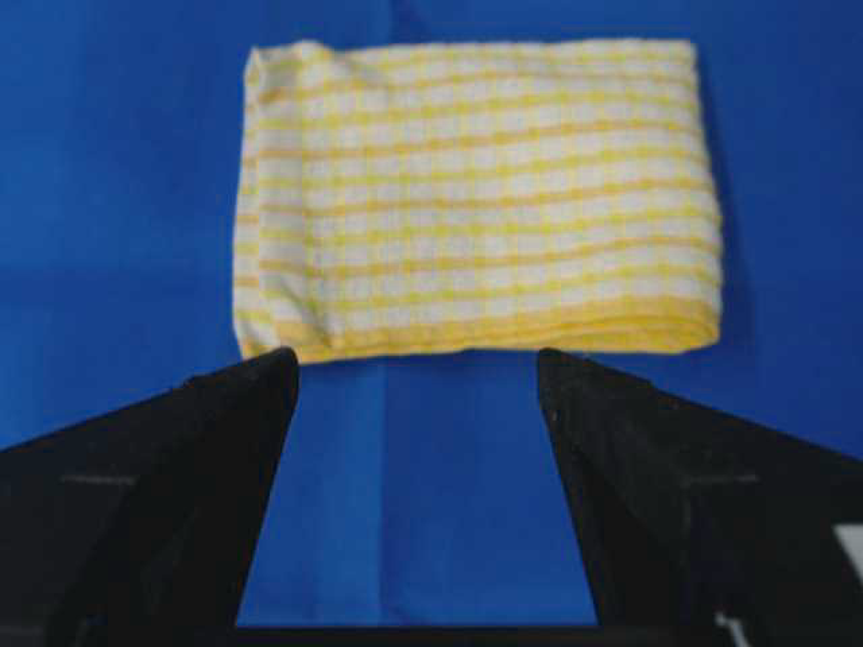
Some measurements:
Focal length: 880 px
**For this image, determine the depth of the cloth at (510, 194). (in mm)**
348 millimetres

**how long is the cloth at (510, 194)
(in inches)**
7.4 inches

